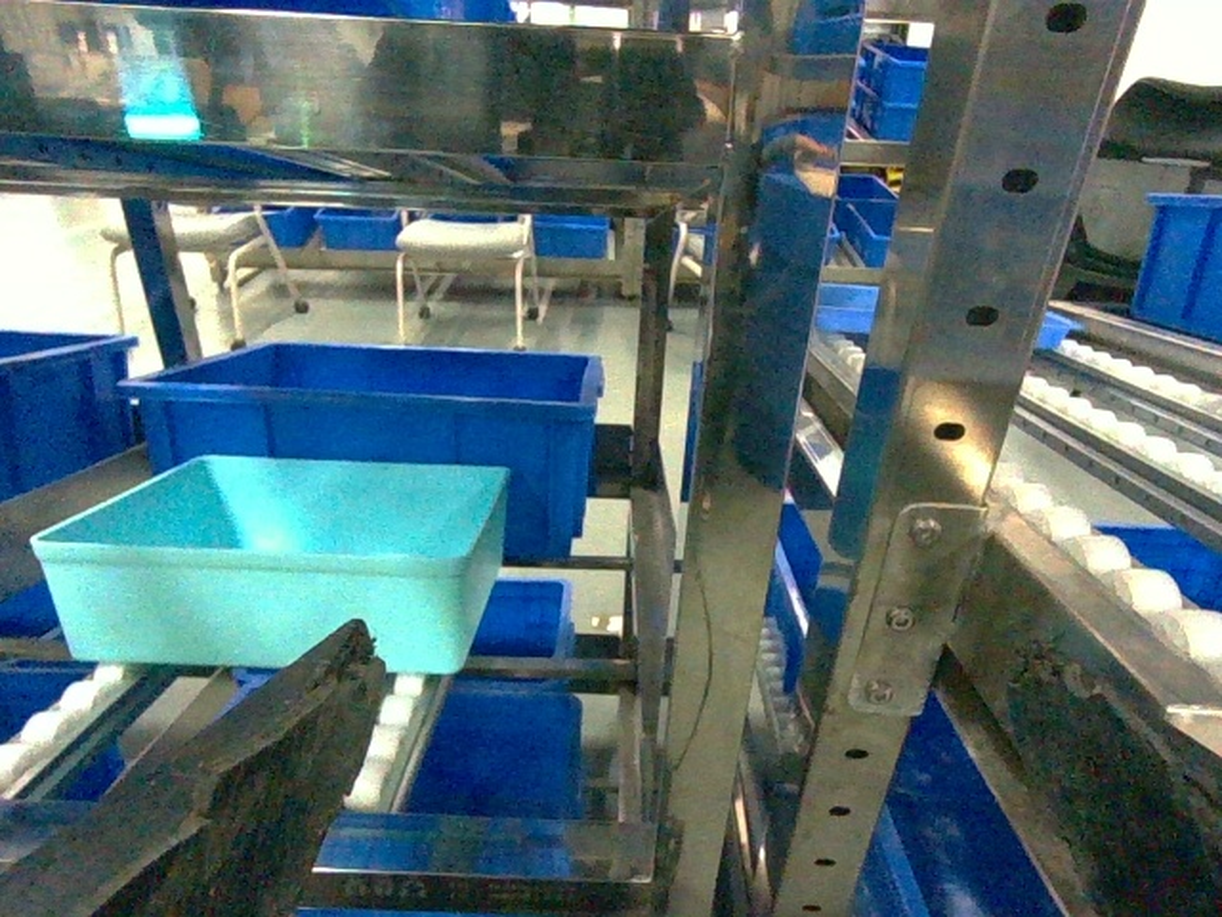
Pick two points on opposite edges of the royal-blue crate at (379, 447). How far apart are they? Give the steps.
Real size: about 47.4 cm
Edges: (147, 436), (591, 458)
Apparent size = sqrt((591 - 147)^2 + (458 - 436)^2) = 445 px
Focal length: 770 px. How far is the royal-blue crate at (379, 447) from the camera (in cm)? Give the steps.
Depth = focal length * real size / apparent size = 770 * 47.4 / 445 = 82.0 cm
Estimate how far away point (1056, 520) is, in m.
0.412
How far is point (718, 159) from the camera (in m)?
0.282
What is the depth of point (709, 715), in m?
0.359
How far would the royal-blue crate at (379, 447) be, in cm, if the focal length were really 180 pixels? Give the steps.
Depth = focal length * real size / apparent size = 180 * 47.4 / 445 = 19.2 cm
